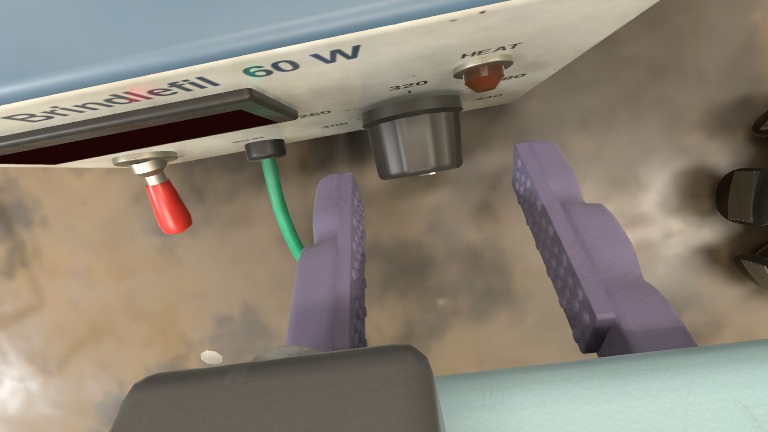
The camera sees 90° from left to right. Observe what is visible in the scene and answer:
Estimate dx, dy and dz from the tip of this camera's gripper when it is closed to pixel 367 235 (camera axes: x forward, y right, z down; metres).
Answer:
(0.046, 0.000, 0.016)

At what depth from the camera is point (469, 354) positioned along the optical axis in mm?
167

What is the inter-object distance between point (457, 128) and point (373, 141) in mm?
23

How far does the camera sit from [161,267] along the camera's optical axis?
173mm

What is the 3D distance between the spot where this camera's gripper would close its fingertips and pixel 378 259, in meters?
0.054

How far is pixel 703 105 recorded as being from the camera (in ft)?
0.485

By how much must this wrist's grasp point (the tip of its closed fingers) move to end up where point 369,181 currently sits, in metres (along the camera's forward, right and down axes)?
(0.043, 0.001, -0.006)

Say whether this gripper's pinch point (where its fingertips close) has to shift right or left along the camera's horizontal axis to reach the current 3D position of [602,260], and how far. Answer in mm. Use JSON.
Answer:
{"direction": "right", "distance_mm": 51}

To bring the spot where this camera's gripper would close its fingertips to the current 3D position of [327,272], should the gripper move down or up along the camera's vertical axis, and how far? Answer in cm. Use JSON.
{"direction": "down", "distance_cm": 2.1}

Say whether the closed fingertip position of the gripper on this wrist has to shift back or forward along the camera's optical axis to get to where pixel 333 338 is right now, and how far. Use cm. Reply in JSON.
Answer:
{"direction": "back", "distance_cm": 4.2}

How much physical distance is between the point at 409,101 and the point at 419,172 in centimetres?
1.8

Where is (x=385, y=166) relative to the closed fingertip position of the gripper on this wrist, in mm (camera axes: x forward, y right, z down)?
(-13, 7, -5)

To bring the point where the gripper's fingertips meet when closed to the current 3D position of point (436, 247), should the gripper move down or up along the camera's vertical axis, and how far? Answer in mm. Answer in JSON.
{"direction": "down", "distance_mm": 21}

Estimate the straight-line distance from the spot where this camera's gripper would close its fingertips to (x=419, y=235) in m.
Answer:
0.052

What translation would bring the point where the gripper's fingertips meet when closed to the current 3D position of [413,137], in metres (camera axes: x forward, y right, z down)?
(-0.019, 0.015, -0.012)

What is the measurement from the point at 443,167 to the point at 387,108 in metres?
0.021

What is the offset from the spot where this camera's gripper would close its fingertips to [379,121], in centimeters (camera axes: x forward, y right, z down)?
(-1.7, 0.6, -1.7)

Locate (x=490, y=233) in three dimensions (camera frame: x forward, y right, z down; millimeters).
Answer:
(160, 44, 7)

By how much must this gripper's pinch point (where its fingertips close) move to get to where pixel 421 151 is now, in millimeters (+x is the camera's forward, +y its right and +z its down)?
(-18, 17, -9)

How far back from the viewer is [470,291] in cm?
16.3
